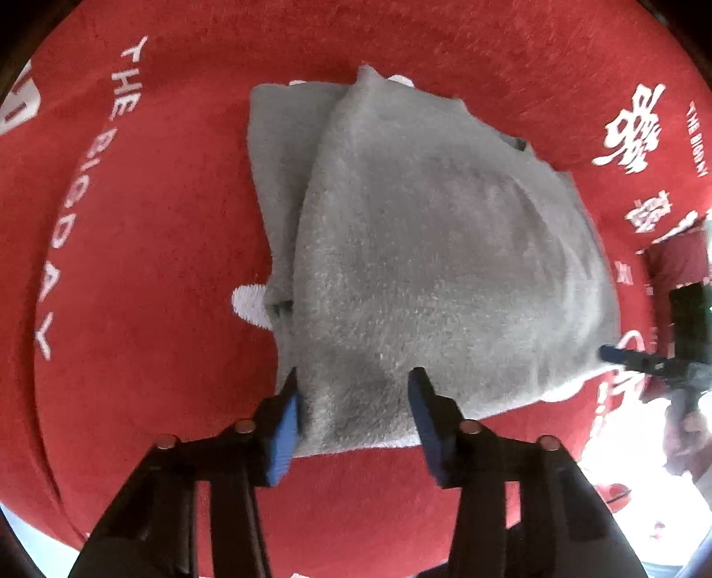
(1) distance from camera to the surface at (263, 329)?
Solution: around 13.9 cm
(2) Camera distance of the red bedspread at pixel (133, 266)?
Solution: around 12.3 cm
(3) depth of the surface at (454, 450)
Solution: around 7.0 cm
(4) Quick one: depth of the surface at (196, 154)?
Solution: around 14.6 cm
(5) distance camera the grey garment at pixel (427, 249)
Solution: around 15.3 cm
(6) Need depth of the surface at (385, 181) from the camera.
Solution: around 15.4 cm
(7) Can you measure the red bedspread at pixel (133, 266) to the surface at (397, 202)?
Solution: around 16.5 cm
